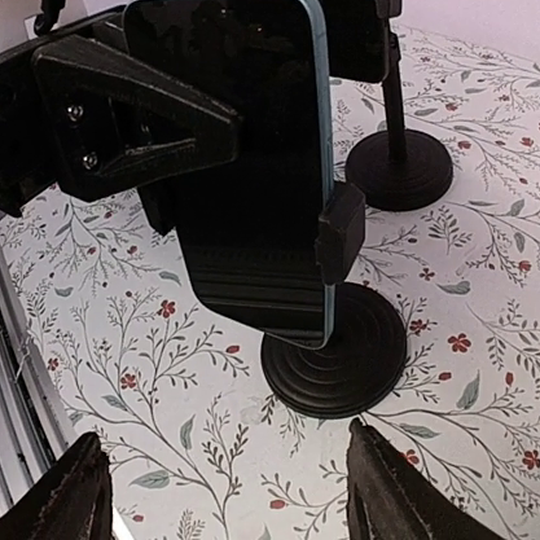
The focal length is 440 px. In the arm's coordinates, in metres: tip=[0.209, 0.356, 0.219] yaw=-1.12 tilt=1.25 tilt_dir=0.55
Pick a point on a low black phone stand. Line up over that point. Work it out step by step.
Low black phone stand: pixel (333, 381)
Spot straight below the gripper: (329, 529)
Gap right in the picture ≈ 0.017 m
Gap up in the picture ≈ 0.101 m
Picture right, in the arm's axes = (cos(yaw), sin(yaw)) = (cos(-1.12), sin(-1.12)) = (0.436, -0.900)
Picture up, in the arm's axes = (-sin(yaw), cos(yaw)) = (0.900, 0.436)
Move = gap right × picture right + gap up × picture up = 0.017 × (0.436, -0.900) + 0.101 × (0.900, 0.436) = (0.098, 0.029) m
New position = tip + move = (0.209, 0.356) + (0.098, 0.029) = (0.307, 0.385) m
Length of the move = √(0.098² + 0.029²) = 0.102 m
Lined up already (within 0.02 m)? 0.102 ≥ 0.02, so no
